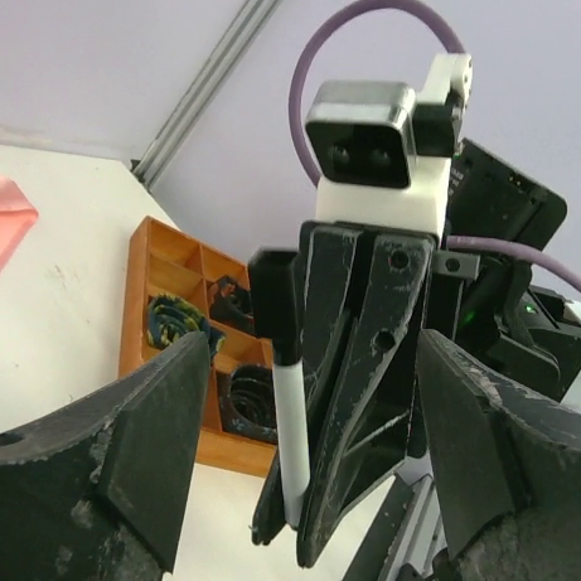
distance from fingertips to the smooth white pen barrel at <287, 378>: 15 millimeters
